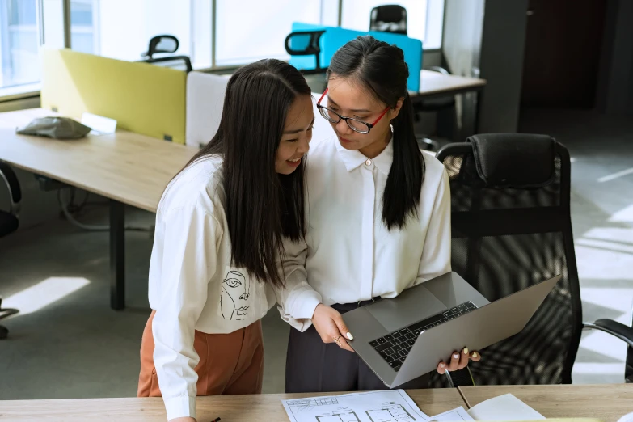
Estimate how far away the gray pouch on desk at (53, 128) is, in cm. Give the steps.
Endpoints: (17, 129), (91, 129)
True size ~ 37.9 cm
Size in the image = 91 - 17 = 74 px
Focal length ~ 720 px
Depth = focal length * true size / size in the image = 720 * 37.9 / 74 = 368.8 cm
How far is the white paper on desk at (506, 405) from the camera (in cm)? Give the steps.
Endpoints: (467, 411), (538, 412)
True size ~ 14.2 cm
Size in the image = sqrt((538 - 467)**2 + (412 - 411)**2) = 71 px
Depth = focal length * true size / size in the image = 720 * 14.2 / 71 = 144.0 cm
